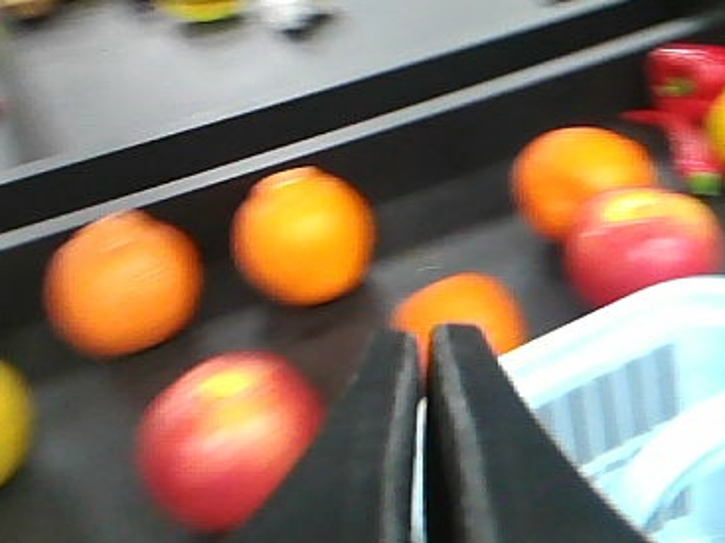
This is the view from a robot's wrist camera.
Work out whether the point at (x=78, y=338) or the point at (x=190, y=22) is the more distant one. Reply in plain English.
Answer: Measured from the camera, the farther of the point at (x=78, y=338) and the point at (x=190, y=22) is the point at (x=190, y=22).
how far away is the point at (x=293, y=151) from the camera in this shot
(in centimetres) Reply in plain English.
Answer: The depth of the point at (x=293, y=151) is 78.4 cm.
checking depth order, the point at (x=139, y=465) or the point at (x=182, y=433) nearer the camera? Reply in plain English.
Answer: Between the point at (x=139, y=465) and the point at (x=182, y=433), the lens is nearest to the point at (x=182, y=433).
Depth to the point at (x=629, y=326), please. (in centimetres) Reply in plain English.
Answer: The point at (x=629, y=326) sits 43.5 cm from the camera.
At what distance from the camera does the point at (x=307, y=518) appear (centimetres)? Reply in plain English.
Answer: The point at (x=307, y=518) sits 8.0 cm from the camera.
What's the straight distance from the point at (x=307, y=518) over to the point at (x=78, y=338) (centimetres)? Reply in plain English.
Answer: The 3D distance between the point at (x=307, y=518) and the point at (x=78, y=338) comes to 64.6 cm.
